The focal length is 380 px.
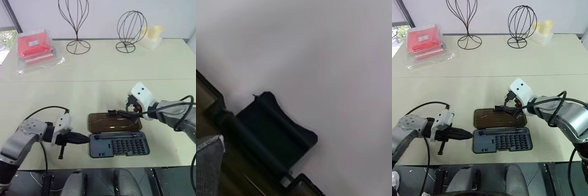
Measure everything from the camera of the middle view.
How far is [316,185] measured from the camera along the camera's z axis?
158 mm

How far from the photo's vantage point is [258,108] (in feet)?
0.56

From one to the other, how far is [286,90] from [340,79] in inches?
1.05

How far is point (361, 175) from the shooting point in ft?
0.53

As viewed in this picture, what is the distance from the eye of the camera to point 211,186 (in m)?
0.09

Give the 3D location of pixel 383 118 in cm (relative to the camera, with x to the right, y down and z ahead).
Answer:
(4.1, 1.0, 17.2)

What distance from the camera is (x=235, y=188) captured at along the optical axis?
0.15m

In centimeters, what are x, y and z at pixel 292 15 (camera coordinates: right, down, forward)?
(-0.1, -4.2, 19.4)

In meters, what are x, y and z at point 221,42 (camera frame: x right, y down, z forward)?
(-0.035, -0.027, 0.186)

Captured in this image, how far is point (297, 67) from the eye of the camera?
0.598 feet

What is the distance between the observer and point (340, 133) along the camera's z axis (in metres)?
0.17

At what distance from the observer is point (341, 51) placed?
18.7 cm

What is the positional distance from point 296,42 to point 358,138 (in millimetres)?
57

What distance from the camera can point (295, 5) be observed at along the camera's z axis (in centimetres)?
19.7
